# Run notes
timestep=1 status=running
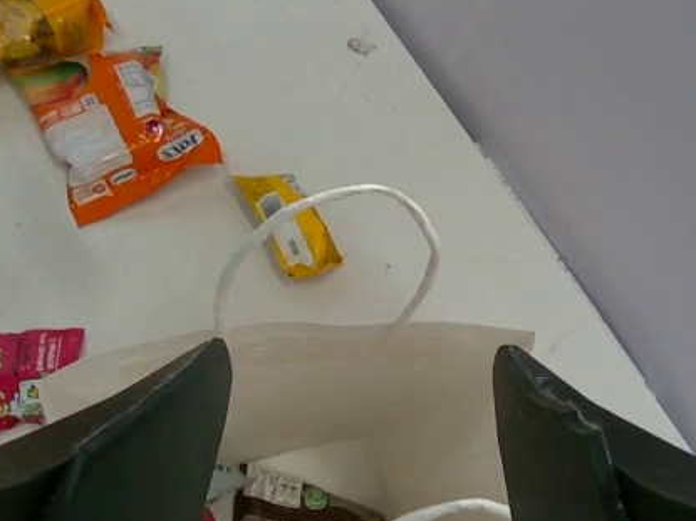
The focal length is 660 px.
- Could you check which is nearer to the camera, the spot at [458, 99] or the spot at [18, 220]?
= spot at [18, 220]
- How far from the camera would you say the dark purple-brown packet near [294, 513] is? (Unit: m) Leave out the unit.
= 0.473
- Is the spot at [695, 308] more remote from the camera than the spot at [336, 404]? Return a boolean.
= True
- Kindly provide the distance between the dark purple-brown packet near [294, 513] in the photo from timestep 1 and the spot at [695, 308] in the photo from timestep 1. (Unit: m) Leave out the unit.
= 0.374
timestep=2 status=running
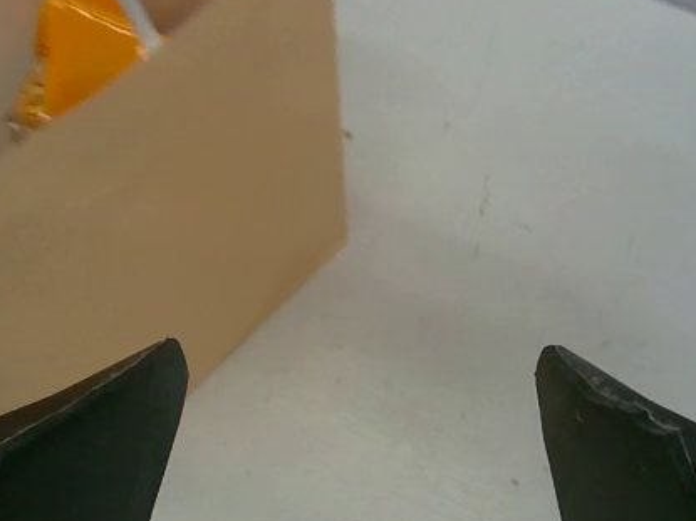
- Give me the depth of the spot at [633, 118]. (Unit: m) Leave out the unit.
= 0.486
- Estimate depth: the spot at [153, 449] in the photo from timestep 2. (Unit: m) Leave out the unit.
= 0.131
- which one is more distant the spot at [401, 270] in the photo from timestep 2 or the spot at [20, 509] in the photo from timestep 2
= spot at [401, 270] in the photo from timestep 2
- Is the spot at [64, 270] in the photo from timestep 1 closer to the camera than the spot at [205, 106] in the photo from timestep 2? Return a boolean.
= False
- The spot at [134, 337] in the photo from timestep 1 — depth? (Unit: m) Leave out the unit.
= 0.527
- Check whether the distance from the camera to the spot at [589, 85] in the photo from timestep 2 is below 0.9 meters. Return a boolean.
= True
